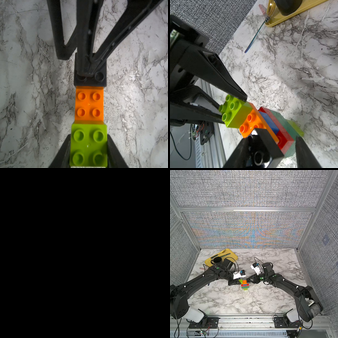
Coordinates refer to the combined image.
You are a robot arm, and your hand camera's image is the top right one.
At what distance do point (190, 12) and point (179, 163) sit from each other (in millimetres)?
613

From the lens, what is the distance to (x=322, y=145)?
0.557 ft

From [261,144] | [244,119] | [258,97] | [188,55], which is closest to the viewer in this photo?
[261,144]

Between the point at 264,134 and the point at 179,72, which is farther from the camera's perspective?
the point at 179,72

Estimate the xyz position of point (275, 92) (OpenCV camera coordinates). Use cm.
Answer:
(5.7, 1.9, 27.7)

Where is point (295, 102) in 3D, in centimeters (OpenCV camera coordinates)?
(9.3, 3.8, 22.9)

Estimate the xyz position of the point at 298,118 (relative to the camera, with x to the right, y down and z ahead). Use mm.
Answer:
(93, 67, 213)

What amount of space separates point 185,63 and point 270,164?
0.109 m

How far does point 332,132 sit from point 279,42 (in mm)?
259

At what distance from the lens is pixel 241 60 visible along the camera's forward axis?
1.446 ft

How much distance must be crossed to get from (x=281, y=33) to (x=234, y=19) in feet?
1.255

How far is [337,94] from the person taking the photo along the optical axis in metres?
0.177

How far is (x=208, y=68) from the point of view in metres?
0.118

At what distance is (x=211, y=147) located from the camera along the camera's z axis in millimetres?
377

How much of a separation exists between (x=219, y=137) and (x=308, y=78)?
327 millimetres

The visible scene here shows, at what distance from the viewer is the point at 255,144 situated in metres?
0.091

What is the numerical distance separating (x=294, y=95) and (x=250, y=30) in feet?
1.163

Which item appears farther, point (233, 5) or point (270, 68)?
point (233, 5)

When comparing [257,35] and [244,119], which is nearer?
[244,119]

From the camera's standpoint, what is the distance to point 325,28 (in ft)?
0.770

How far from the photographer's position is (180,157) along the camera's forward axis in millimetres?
502

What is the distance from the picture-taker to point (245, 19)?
54.1cm

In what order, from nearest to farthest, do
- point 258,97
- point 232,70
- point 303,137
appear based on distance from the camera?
point 303,137
point 258,97
point 232,70
